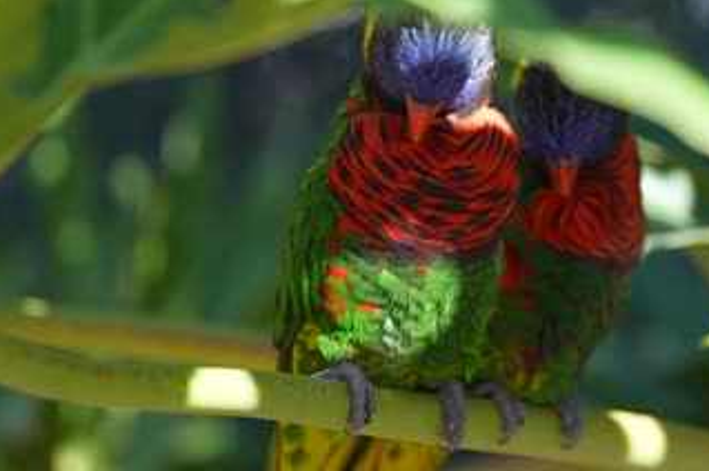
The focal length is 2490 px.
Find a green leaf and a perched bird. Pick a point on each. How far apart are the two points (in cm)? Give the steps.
Green leaf: at (658, 92), depth: about 80.2 cm
Perched bird: at (565, 243), depth: about 106.4 cm
Gap across the image: about 5.9 cm
Depth gap = 106.4 - 80.2 = 26.2 cm
Distance = sqrt(gap across the image^2 + depth gap^2) = sqrt(5.9^2 + 26.2^2) = 26.9 cm
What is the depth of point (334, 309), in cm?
100.0
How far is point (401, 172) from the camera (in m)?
0.962
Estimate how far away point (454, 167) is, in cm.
95.9
